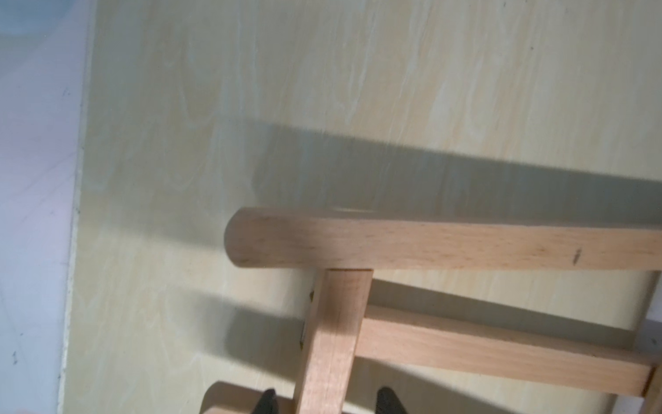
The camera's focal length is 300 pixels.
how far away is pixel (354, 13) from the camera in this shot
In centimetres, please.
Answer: That's 13.7 centimetres.
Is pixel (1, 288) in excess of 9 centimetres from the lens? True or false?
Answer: true
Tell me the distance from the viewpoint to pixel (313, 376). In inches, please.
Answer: Roughly 4.5 inches from the viewpoint.
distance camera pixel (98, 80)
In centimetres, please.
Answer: Approximately 12.9 centimetres.
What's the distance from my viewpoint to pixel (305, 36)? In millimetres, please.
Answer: Roughly 136 millimetres from the viewpoint.
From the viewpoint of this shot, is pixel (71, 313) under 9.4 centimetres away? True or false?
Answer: false
